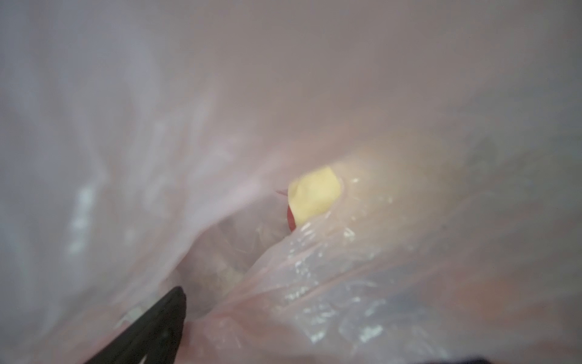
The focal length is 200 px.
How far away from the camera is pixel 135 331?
0.219ft

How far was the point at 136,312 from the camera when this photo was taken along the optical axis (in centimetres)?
18.2

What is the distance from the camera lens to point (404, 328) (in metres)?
0.080

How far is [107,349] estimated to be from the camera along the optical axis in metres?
0.060

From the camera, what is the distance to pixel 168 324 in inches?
3.14

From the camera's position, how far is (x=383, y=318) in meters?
0.109

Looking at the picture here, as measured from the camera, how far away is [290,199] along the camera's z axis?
0.501 feet

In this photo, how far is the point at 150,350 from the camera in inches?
2.81
